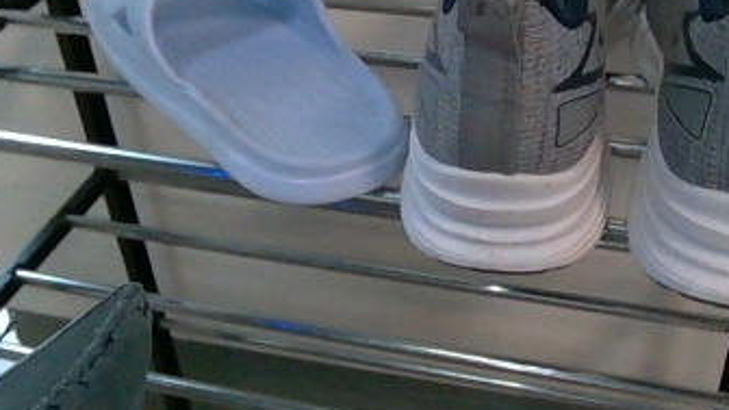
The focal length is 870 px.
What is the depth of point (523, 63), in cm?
29.4
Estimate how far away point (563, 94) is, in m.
0.303
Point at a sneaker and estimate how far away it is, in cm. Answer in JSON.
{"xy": [504, 191], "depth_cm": 31.6}
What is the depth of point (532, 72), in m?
0.295
